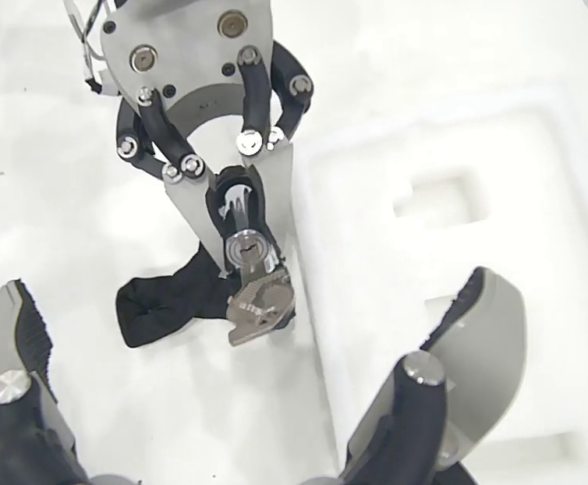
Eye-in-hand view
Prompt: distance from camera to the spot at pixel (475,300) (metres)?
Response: It's roughly 0.094 m from the lens.

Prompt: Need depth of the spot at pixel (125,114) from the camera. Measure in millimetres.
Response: The depth is 157 mm.

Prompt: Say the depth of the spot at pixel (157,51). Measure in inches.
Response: It's roughly 6.0 in from the lens.

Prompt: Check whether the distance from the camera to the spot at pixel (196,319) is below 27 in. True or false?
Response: true

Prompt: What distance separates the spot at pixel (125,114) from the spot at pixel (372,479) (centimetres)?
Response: About 16.1 cm.

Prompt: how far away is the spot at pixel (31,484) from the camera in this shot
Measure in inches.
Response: It's roughly 2.2 in from the lens.

